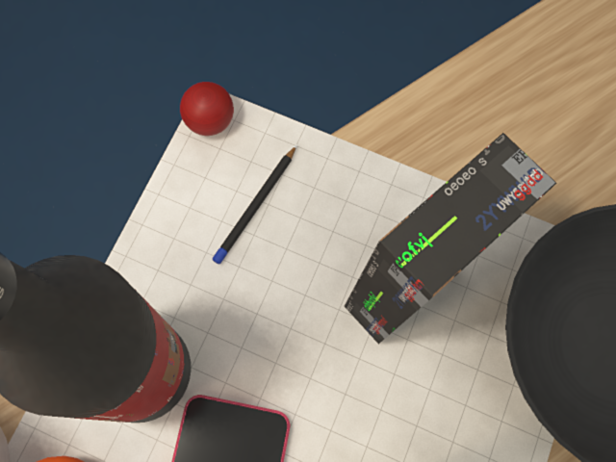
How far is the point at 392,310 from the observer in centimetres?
40.4

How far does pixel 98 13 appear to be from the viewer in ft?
5.11

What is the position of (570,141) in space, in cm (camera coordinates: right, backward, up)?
(21.8, -55.8, 7.4)

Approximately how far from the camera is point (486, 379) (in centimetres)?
49.6

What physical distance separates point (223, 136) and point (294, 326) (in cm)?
16.8

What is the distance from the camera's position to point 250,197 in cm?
52.9

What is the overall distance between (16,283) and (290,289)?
0.31 metres

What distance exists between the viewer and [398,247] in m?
0.33

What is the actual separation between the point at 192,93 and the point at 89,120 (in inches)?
41.58

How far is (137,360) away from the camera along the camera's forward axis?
0.31 meters

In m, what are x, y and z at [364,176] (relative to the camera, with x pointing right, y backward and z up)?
(0.046, -0.539, 0.044)

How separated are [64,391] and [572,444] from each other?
339mm

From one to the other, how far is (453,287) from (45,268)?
1.072 feet

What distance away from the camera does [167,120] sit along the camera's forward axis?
1.48 meters

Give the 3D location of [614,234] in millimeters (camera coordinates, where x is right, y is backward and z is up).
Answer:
(231, -506, -3)

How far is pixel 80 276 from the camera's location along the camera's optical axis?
0.938 ft

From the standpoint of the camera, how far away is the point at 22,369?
263mm
